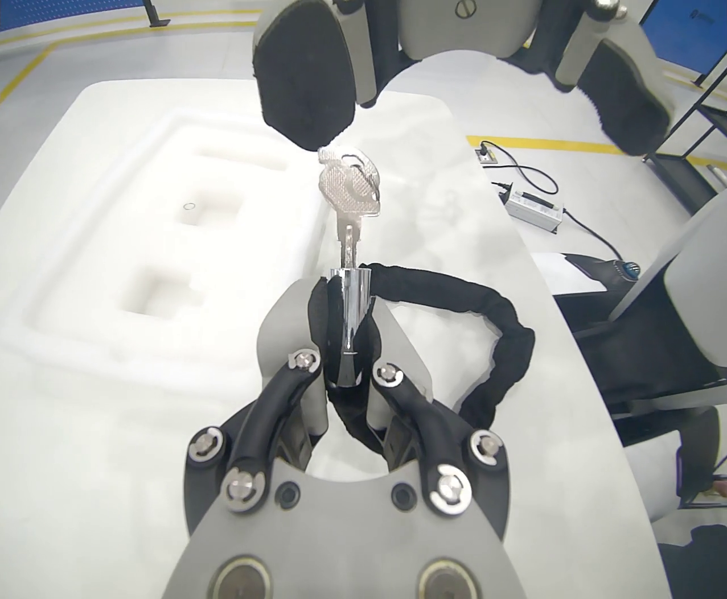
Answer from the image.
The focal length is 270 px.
Q: How far into the scene is the spot at pixel (438, 194), counting from the camera? No need to be exact.
A: ~36 cm
Q: So how far away from us is the spot at pixel (215, 450) in this picture? No need to be exact.
A: ~7 cm
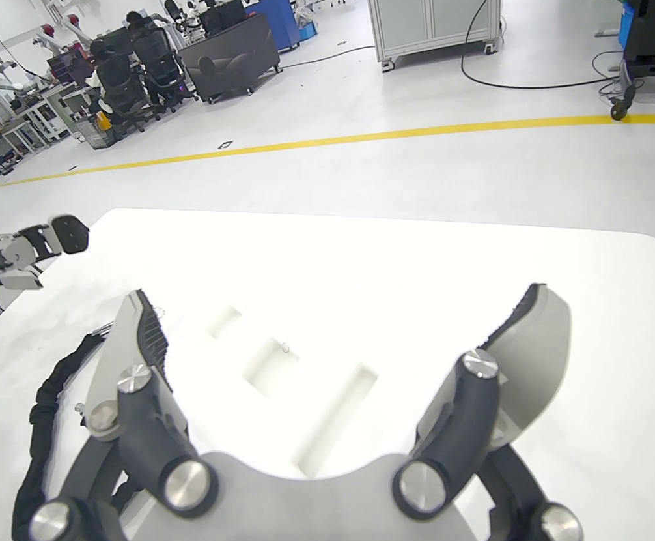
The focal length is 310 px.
Q: How far into the scene is the tiny glint at (283, 347), counting from the camera? No need to be exact.
A: ~31 cm
Q: So how far away from us is the spot at pixel (536, 50) in this picture? No need to be exact.
A: ~224 cm
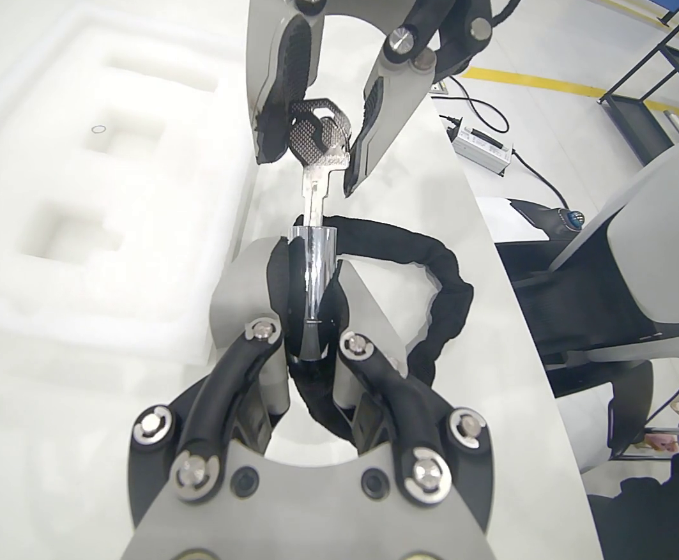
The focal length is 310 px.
Q: How far into the scene is the key at (318, 138), counting from the camera? No need to be exact.
A: ~11 cm
Q: So how far away from us is the spot at pixel (257, 278) in this picture? No need to be exact.
A: ~9 cm
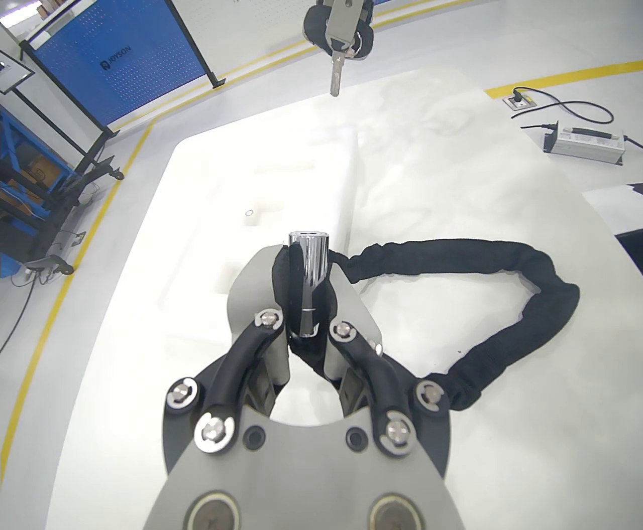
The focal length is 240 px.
Q: How far into the scene is the cylinder at (307, 271), counting from the camera? No need to be exact.
A: ~11 cm
Q: So how far away from us is the spot at pixel (93, 343) in this picture? No need to be exact.
A: ~117 cm
